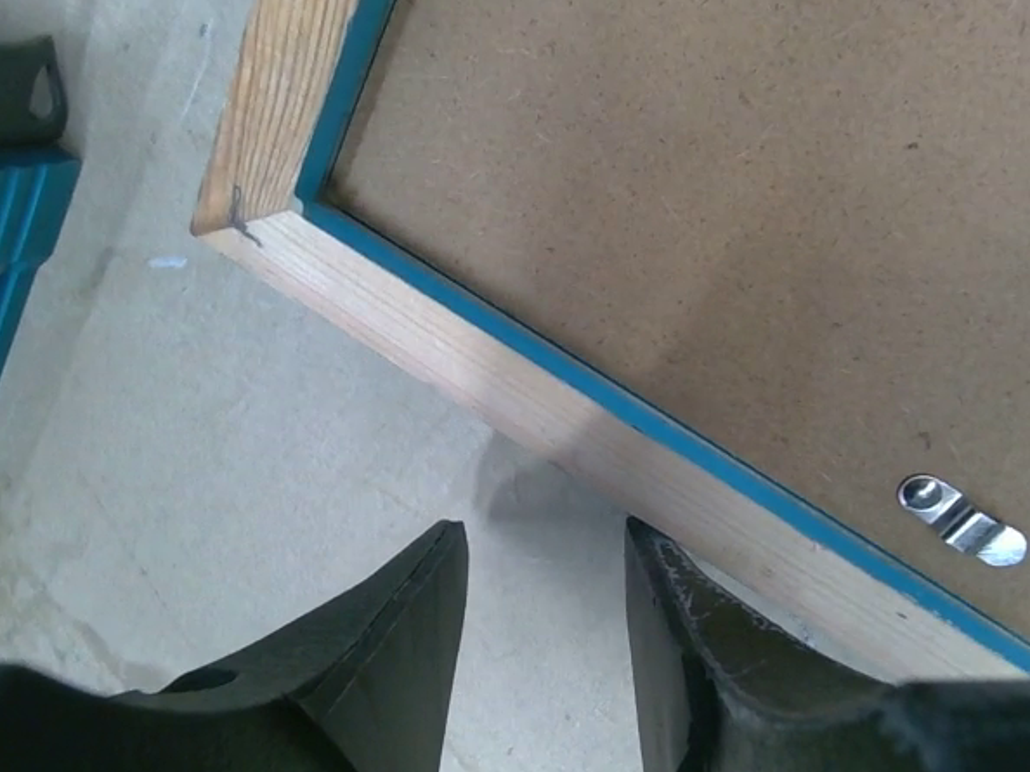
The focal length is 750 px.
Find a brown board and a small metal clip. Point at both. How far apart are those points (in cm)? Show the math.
Brown board: pixel (899, 217), depth ≈ 11.5 cm
Small metal clip: pixel (987, 538), depth ≈ 13.4 cm
Gap in the image plane ≈ 5.9 cm
Depth gap = 13.4 − 11.5 = 1.9 cm
Total distance = √(gap in the image plane² + depth gap²) = √(5.9² + 1.9²) = 6.2 cm
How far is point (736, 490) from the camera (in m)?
0.139
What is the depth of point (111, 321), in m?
0.163
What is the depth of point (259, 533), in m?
0.178
